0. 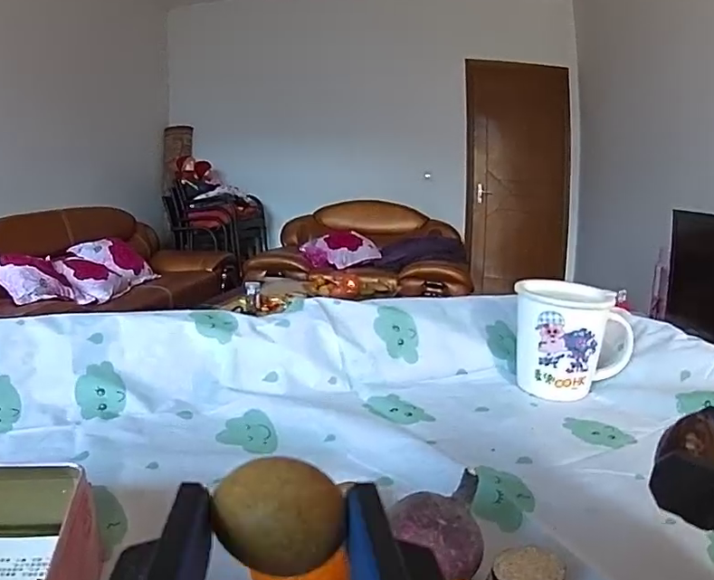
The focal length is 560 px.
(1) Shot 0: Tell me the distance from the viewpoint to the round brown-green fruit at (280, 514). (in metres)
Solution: 0.10 m
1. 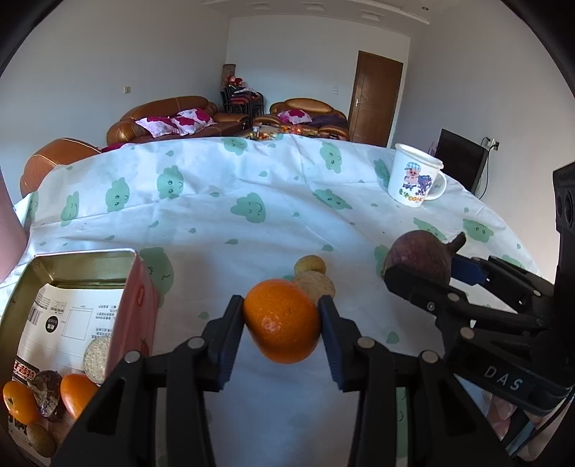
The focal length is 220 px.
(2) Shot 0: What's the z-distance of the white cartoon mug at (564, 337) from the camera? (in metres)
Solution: 0.47 m
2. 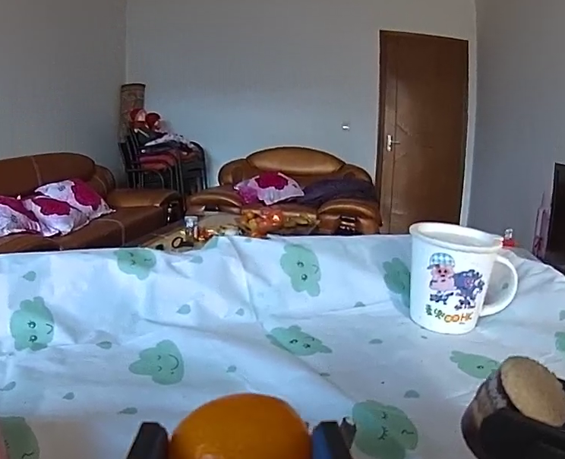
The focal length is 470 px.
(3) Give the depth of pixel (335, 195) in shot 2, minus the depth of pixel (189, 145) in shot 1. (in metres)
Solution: 3.45 m
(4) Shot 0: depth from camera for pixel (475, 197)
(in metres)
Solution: 4.45 m
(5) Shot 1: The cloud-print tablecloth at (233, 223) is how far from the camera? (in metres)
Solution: 0.25 m
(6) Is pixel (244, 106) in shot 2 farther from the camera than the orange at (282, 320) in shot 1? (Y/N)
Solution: Y
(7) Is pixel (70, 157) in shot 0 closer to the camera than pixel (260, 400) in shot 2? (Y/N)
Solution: N
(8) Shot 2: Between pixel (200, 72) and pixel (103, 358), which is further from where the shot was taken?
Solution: Pixel (200, 72)
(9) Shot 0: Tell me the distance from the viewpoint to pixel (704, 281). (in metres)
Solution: 1.73 m
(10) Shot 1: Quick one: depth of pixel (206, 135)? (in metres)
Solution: 2.26 m
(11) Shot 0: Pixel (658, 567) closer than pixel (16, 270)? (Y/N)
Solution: Y
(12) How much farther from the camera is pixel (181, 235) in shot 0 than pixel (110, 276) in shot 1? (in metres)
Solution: 4.06 m
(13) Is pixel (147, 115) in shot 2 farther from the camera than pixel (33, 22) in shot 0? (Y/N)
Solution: Y
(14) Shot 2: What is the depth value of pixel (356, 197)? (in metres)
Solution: 3.77 m
